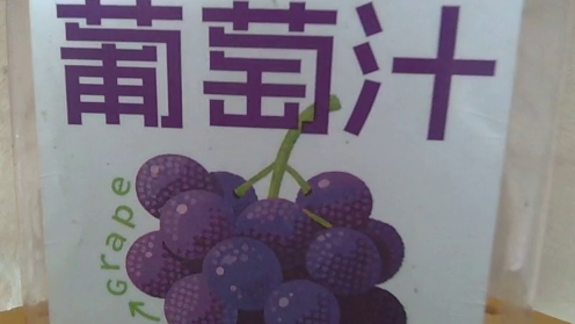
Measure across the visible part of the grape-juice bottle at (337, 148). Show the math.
True size ≈ 12.6 cm
Endpoints: (15, 148), (552, 148)
Size in the image = 552 - 15 = 537 px
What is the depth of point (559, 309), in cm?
10.6
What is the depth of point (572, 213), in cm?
10.3
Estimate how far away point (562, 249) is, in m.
0.10
